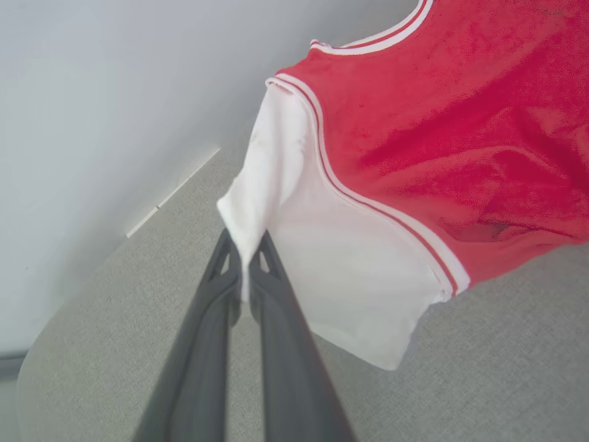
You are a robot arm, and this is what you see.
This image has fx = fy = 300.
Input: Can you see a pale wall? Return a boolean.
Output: true
